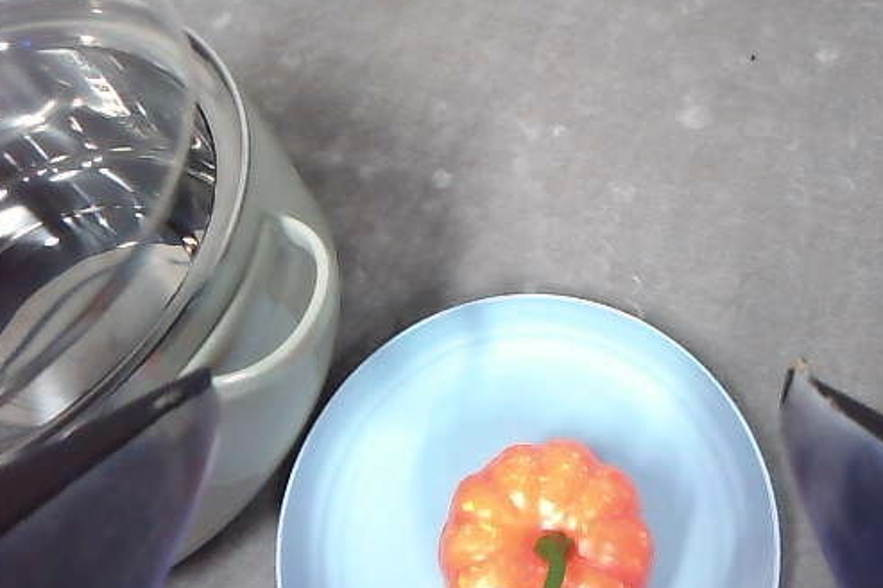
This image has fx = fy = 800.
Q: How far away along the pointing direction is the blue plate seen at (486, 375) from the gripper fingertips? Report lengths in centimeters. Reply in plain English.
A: Only counting the approach direction, the blue plate seen at (486, 375) is forward of the fingertip plane by 21.5 centimeters.
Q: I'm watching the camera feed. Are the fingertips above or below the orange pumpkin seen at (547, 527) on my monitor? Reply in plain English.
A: In the image, the fingertips are above the orange pumpkin seen at (547, 527).
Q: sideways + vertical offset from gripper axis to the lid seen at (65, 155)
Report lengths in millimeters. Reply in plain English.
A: To line the gripper up with the lid seen at (65, 155) in its own frame, it should move 210 millimeters to the left and 33 millimeters down.
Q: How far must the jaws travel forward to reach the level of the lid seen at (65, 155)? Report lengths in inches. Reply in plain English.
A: The approach-axis offset between the TCP and the lid seen at (65, 155) is 10.4 inches.
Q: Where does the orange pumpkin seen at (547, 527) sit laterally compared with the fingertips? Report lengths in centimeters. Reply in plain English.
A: The left/right gap between the gripper fingers and the orange pumpkin seen at (547, 527) measures 1.6 centimeters to the right.
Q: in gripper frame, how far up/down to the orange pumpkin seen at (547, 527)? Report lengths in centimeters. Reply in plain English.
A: The up/down offset of the orange pumpkin seen at (547, 527) from the tool axis, in the gripper frame, is 13.1 centimeters down.
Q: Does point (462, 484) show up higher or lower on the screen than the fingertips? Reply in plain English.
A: In the 2D image, point (462, 484) appears lower than the fingertips.
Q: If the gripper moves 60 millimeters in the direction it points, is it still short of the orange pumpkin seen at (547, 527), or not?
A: Yes.
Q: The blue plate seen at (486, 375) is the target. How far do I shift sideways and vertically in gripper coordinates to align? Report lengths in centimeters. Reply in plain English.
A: The in-plane displacement from the gripper axis to the blue plate seen at (486, 375) amounts to 0.8 centimeters to the left and 12.7 centimeters down.
